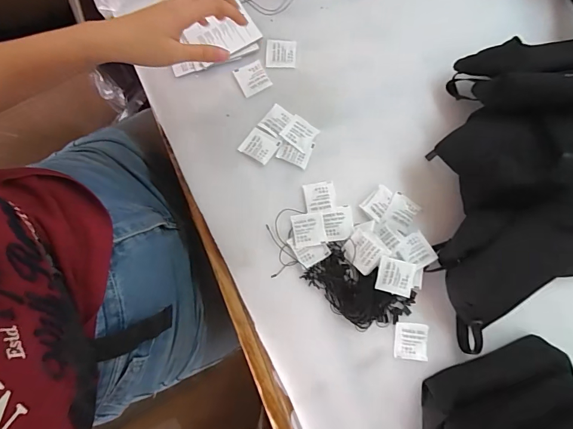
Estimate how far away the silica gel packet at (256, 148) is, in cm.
47.6
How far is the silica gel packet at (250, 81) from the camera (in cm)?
49.9
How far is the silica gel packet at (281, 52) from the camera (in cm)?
50.6
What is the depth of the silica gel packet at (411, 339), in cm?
44.5
